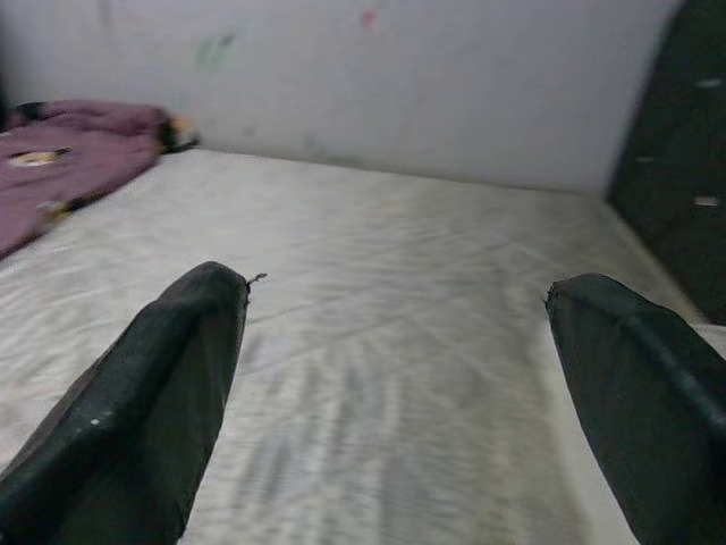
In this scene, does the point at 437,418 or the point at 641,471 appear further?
the point at 437,418

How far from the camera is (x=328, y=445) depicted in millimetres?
539

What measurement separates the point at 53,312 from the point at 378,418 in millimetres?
524

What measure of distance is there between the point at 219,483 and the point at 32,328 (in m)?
0.404

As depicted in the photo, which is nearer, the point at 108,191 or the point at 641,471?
the point at 641,471

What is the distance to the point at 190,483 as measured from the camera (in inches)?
2.92

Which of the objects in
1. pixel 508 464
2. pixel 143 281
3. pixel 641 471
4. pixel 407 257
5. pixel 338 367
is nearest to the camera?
pixel 641 471

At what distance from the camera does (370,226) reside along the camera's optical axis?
1.032m

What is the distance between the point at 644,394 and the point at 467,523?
47.5 centimetres

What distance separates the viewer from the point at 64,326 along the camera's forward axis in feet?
2.242

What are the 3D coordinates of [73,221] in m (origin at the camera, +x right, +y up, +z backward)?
(-0.605, 0.096, -0.958)

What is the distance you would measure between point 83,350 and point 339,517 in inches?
16.96

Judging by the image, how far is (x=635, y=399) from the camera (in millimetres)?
71

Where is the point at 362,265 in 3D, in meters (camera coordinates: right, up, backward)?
(-0.003, 0.006, -0.891)

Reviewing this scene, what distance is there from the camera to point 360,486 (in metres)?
0.499

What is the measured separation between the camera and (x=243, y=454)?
52.1 centimetres

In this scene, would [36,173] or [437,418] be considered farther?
[36,173]

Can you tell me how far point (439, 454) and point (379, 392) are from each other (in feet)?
0.377

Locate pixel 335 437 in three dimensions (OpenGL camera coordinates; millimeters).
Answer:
(-34, -201, -550)

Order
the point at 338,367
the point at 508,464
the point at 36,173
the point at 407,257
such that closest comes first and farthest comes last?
the point at 508,464, the point at 338,367, the point at 407,257, the point at 36,173

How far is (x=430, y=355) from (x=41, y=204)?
0.852 metres

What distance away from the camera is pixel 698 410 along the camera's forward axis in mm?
60

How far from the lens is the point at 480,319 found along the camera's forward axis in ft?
2.532
